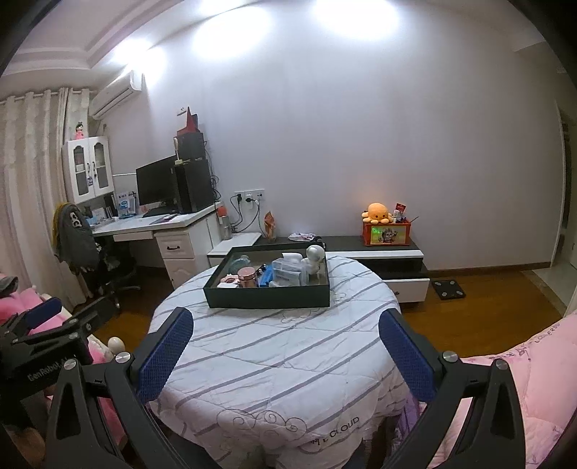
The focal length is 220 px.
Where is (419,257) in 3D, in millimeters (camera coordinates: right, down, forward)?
(854, 66, 1222)

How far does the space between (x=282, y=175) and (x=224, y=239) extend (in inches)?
26.42

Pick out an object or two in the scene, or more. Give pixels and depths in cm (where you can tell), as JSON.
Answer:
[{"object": "pink jar", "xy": [246, 277], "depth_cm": 51.0}, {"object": "dark green tray", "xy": [267, 298], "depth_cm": 45.8}, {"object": "clear plastic box", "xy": [289, 272]}, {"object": "striped white cloth", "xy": [274, 354], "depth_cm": 34.6}]

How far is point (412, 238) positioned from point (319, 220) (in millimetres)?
774

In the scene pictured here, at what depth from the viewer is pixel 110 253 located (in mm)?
1553

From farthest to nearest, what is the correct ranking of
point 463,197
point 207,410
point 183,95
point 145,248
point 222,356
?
point 145,248, point 183,95, point 463,197, point 222,356, point 207,410

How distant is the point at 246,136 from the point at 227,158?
23.4 centimetres

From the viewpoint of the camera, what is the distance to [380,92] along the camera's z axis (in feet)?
3.927

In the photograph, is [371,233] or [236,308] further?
[371,233]

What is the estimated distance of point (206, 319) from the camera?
17.54 inches

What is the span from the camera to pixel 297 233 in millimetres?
1727

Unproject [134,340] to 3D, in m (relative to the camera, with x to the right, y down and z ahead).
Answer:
(-1.095, 0.684, 1.251)

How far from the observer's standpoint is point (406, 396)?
273 mm

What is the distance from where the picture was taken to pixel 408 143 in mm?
1297

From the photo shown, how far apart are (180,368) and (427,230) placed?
5.930ft

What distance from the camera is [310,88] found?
129.0cm

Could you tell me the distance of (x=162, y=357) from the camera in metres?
0.076

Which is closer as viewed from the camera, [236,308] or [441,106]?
[236,308]
